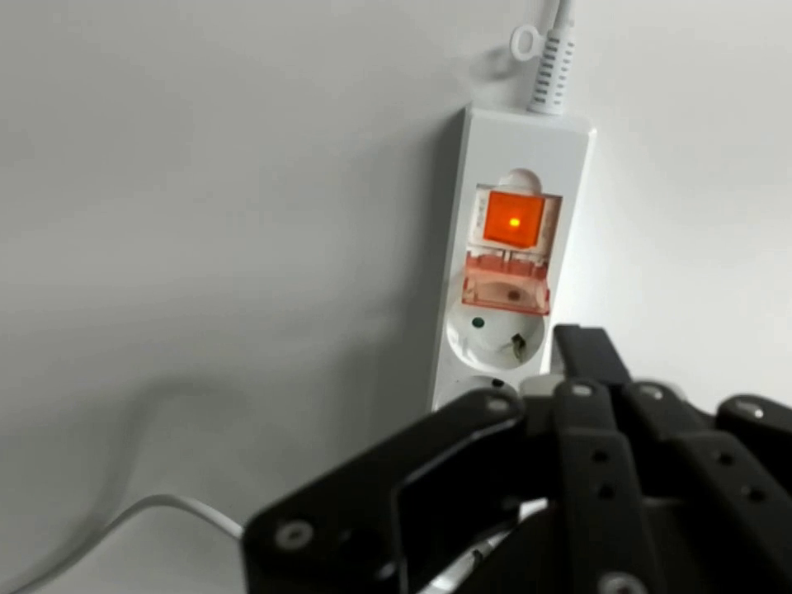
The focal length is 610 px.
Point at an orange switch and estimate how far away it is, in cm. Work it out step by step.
Position in the image: (516, 209)
Endpoints: (486, 215), (540, 224)
Span in the image = √((540 - 486)² + (224 - 215)²) = 55 px
Real span ≈ 2.1 cm
Distance from the camera = focal length × real span / span in the image = 610 × 2.1 / 55 = 23.3 cm
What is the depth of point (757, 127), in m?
0.252
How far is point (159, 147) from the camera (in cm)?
26.3
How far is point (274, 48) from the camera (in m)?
0.246
